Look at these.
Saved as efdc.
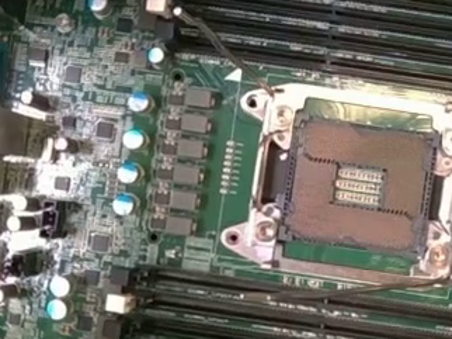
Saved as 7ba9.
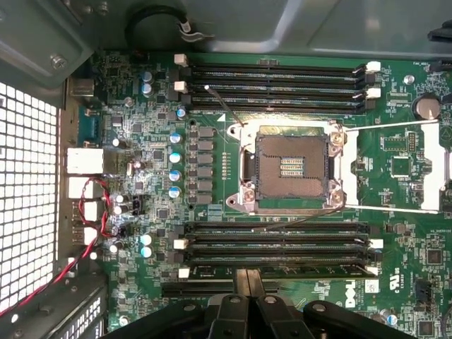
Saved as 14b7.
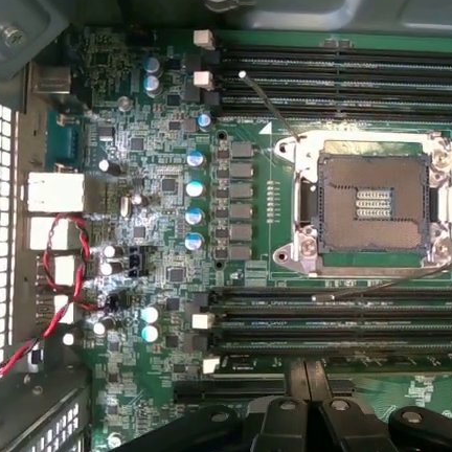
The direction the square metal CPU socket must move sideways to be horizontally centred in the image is left.
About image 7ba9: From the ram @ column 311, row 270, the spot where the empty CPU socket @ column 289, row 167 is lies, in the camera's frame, 13 millimetres to the left, 77 millimetres up and 16 millimetres forward.
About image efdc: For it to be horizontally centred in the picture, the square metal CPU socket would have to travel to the left.
